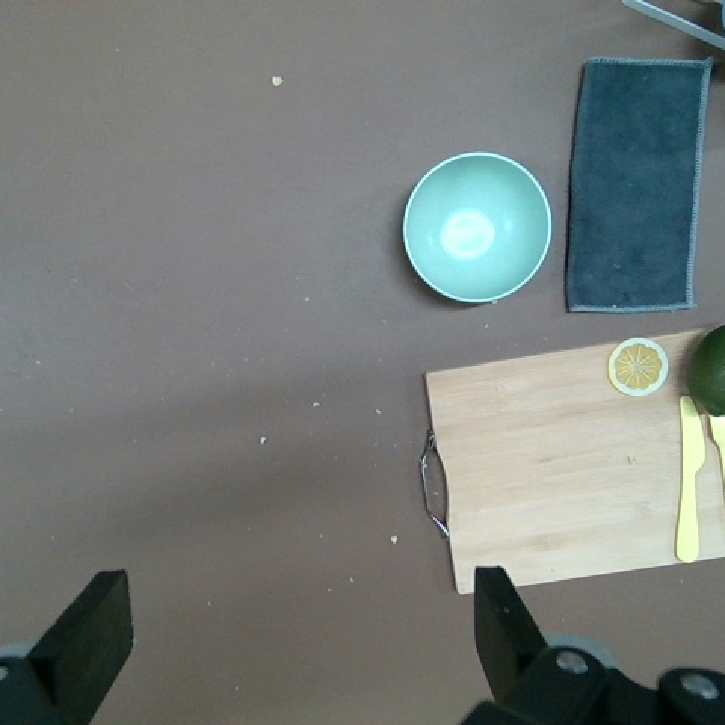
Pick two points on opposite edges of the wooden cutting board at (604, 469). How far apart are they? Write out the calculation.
Physical size ≈ 23.3 cm
Endpoints: (588, 348), (619, 571)
Size in pixels = √((619 − 588)² + (571 − 348)²) = 225 px
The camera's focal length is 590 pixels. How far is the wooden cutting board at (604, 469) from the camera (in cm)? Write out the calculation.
Depth = focal length × physical size / size in pixels = 590 × 23.3 / 225 = 61.1 cm
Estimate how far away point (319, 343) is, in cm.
59.1
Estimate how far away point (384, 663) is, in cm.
62.7
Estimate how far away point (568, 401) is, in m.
0.582
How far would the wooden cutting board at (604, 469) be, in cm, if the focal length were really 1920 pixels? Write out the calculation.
Depth = focal length × physical size / size in pixels = 1920 × 23.3 / 225 = 198.8 cm
